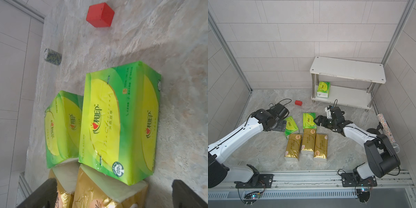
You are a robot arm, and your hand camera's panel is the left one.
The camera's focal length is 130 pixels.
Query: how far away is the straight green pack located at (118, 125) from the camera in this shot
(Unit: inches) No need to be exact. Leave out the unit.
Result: 6
